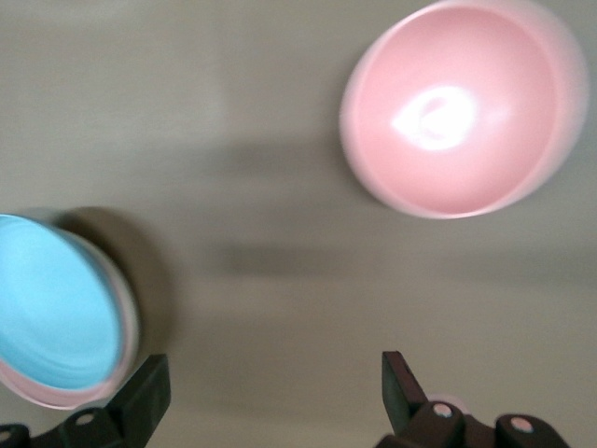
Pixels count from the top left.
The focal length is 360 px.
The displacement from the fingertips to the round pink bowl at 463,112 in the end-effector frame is 5.2 inches right, 5.2 inches up and 4.7 inches forward.
